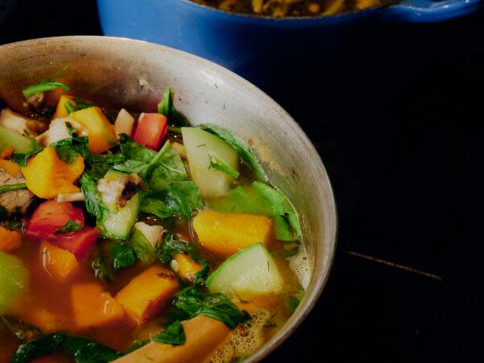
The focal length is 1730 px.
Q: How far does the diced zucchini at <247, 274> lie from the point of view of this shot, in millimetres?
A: The diced zucchini at <247, 274> sits about 785 mm away.
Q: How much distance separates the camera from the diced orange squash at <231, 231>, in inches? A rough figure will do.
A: It's roughly 32 in from the lens.
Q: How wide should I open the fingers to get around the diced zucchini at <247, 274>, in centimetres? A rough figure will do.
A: Roughly 2 cm.
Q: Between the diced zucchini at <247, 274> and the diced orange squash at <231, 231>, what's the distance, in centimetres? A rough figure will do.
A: Around 3 cm, point to point.
